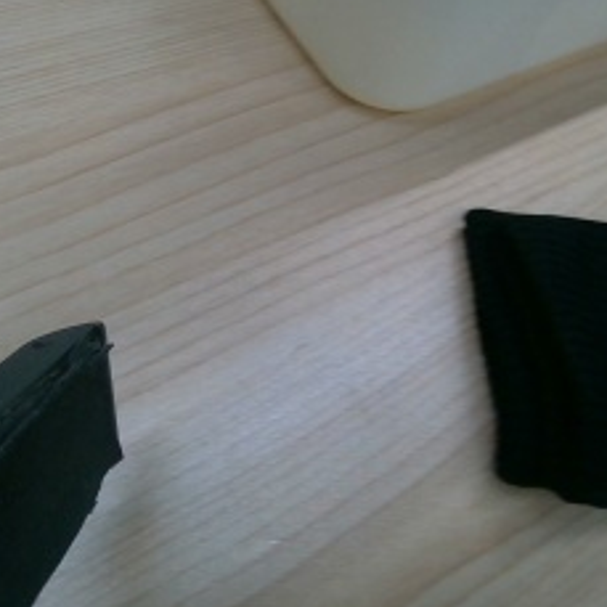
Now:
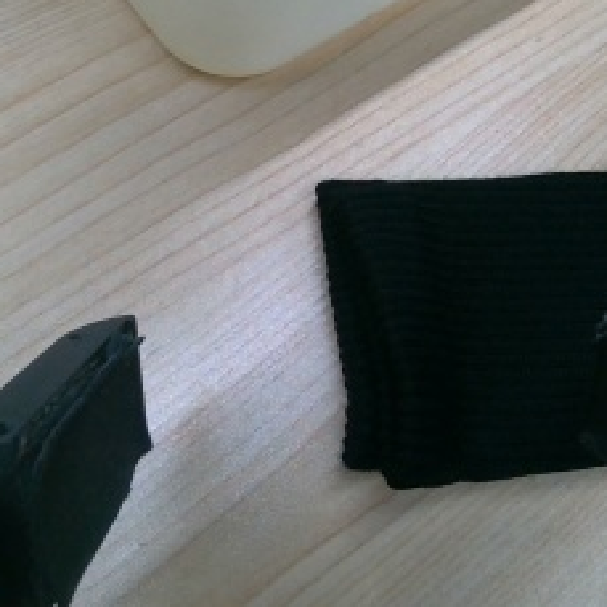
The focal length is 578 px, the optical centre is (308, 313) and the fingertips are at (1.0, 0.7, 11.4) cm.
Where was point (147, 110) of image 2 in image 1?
[302, 127]
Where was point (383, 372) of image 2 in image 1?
[551, 383]
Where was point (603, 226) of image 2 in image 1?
out of view
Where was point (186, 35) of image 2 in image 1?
[347, 68]
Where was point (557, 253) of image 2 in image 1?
out of view
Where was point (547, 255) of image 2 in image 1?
out of view
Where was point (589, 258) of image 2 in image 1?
out of view
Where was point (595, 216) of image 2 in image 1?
out of view
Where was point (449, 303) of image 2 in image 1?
[602, 332]
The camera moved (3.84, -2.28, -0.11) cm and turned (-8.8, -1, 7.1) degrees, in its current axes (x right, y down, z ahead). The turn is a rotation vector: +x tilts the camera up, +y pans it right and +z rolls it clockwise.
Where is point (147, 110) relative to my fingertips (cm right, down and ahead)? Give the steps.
Same point in image 1: (302, 127)
Lens distortion: small
Without the rotation = (302, 127) rotated by (8.8, 1, -7.1) degrees = (282, 25)
Shift in x = 282 − 147 = 135 px
Pixels from centre = 282 − 308 = -26 px
Depth = (focal length × move right − pixels from centre × move ahead) / shift = (578 × 3.84 − (-26) × (-0.11)) / 135 = (2219.52 − 2.86) / 135 = 2216.66 / 135 = 16.4 cm
Right of the camera = (x − centre x) × depth / focal length = (147 − 308) × 16.4 / 578 = -4.6 cm
Down from the camera = (y − centre y) × depth / focal length = (110 − 313) × 16.4 / 578 = -5.8 cm
Offset = (right, down, depth) − fingertips = (-4.6, -5.8, 16.4) − (1.0, 0.7, 11.4) = (-5.6, -6.5, 5.0) cm
Between the fingers? no
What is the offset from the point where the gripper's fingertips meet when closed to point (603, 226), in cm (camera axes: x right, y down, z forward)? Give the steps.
Same point in image 1: out of view, so can't triangulate
Depth by eye ≈ 14.9 cm
Right of the camera = (x − centre x) × depth / focal length = (603 − 308) × 14.9 / 578 = 7.6 cm
Down from the camera = (y − centre y) × depth / focal length = (226 − 313) × 14.9 / 578 = -2.2 cm
Offset = (right, down, depth) − fingertips = (7.6, -2.2, 14.9) − (1.0, 0.7, 11.4) = (6.6, -2.9, 3.5) cm
Between the fingers? no
